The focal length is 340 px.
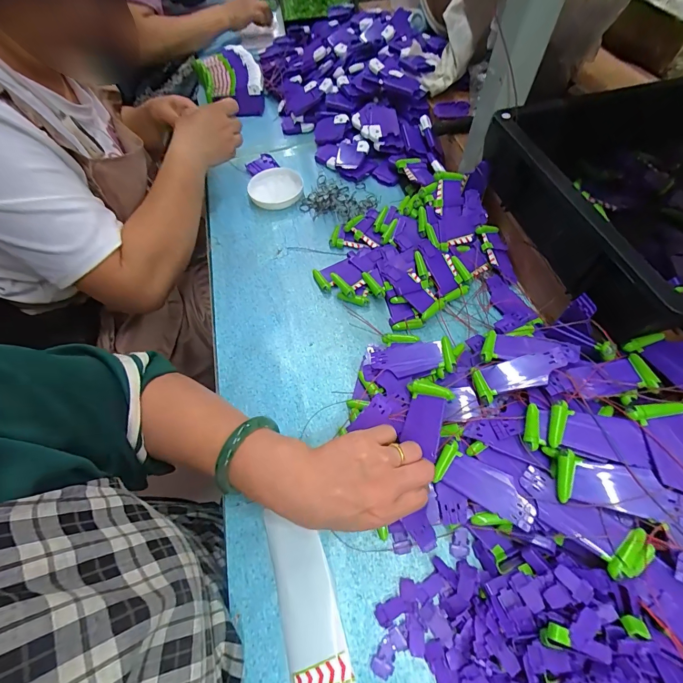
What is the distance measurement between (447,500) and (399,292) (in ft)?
0.795

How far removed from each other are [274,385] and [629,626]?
1.214ft

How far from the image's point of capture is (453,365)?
361 millimetres

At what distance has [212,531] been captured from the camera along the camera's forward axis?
1.348 feet

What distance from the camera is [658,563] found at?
0.264m

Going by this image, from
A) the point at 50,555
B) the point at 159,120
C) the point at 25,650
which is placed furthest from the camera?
the point at 159,120

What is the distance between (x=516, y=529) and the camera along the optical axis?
303 millimetres

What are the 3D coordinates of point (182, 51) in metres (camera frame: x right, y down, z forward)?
(-0.403, -0.738, 0.871)

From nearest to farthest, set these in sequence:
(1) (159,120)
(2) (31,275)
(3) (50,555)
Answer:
1. (3) (50,555)
2. (2) (31,275)
3. (1) (159,120)

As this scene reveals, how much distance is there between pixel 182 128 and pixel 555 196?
0.496m

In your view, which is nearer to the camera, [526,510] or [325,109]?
[526,510]

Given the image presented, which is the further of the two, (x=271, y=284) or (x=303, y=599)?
(x=271, y=284)

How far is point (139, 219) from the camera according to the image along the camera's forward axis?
0.482 meters

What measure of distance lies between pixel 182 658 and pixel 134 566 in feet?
0.206

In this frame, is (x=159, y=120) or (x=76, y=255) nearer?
(x=76, y=255)

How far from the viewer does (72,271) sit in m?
0.439

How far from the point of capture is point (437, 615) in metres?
0.296

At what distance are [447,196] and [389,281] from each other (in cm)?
16.0

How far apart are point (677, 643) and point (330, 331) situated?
15.87 inches

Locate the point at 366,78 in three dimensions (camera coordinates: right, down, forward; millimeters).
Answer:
(45, -473, 616)

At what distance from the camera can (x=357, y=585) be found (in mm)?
313

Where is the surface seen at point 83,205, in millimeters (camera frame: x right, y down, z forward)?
(-318, -168, 423)

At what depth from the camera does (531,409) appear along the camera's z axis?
0.329 meters
